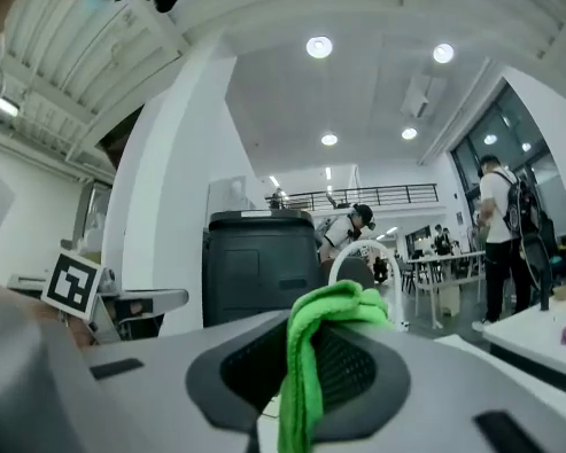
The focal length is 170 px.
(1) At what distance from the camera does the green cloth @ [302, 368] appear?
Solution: 3.4 inches
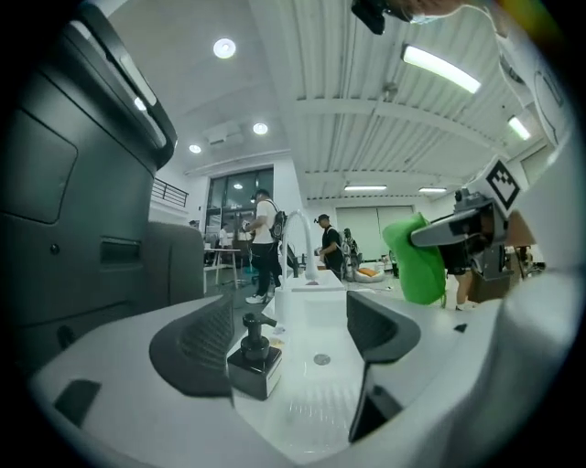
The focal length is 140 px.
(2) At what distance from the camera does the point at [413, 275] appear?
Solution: 5.9 inches
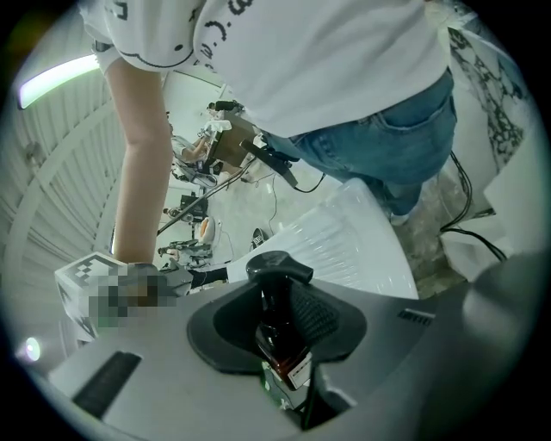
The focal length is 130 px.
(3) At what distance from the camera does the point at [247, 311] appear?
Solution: 3.0 inches
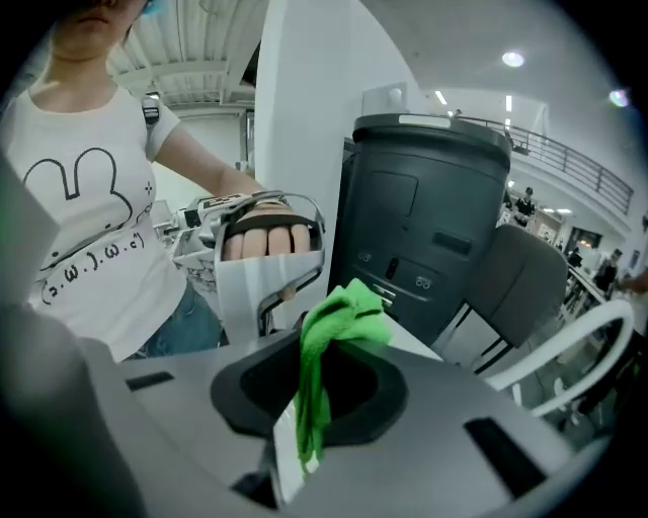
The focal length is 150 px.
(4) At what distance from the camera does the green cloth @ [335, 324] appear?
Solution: 3.4 inches
